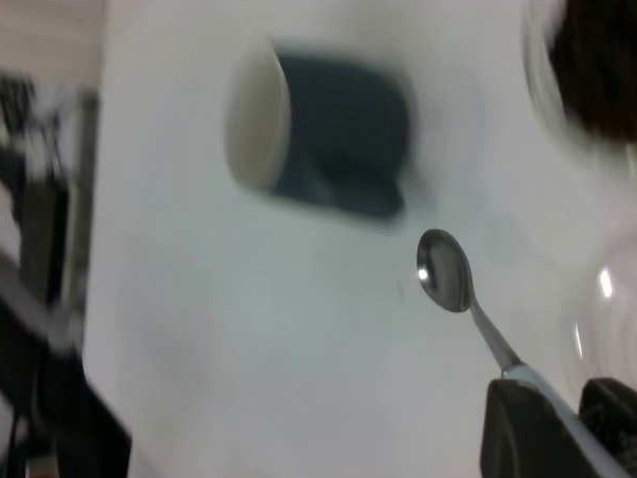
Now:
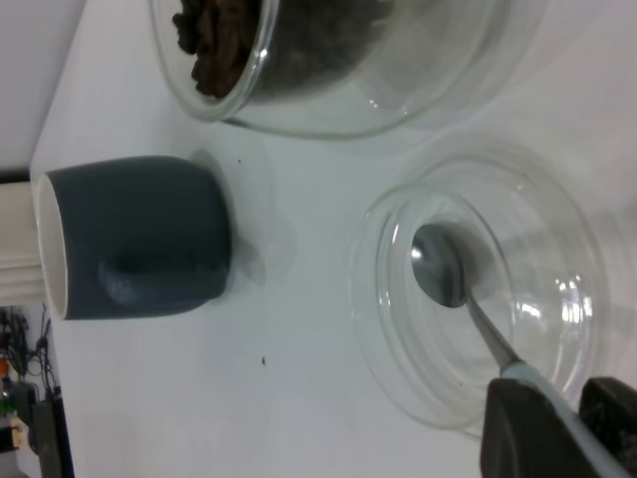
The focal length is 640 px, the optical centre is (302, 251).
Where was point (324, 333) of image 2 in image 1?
[484, 288]
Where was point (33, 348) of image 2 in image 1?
[38, 119]
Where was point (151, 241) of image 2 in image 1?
[351, 150]
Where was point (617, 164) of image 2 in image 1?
out of view
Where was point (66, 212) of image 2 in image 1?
[295, 103]
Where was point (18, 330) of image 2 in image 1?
[21, 93]
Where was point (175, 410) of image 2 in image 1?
[258, 270]
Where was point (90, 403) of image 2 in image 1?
[135, 216]
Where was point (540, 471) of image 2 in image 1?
on the gripper
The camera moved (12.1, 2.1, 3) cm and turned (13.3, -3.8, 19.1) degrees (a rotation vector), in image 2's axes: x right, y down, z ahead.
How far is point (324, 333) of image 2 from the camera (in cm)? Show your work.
In image 1: (484, 288)
Lens distortion: small
Corrected for the turn = (484, 288) rotated by (-13.3, 3.8, -19.1) degrees = (564, 368)
Parallax in x = 564 - 324 = 240 px
Pixels from centre = 564 - 302 = 262 px
Depth = (focal length × move right - pixels from centre × move ahead) / parallax = (640 × 12.1 - 262 × 3) / 240 = (7744 - 786) / 240 = 6958 / 240 = 29.0 cm
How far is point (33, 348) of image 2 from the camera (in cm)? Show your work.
In image 1: (38, 119)
Lens distortion: small
Corrected for the turn = (38, 119) rotated by (-13.3, 3.8, -19.1) degrees = (84, 352)
Parallax in x = 84 - 33 = 51 px
Pixels from centre = 84 - 302 = -218 px
Depth = (focal length × move right - pixels from centre × move ahead) / parallax = (640 × 12.1 - (-218) × 3) / 51 = (7744 - (-654)) / 51 = 8398 / 51 = 164.7 cm
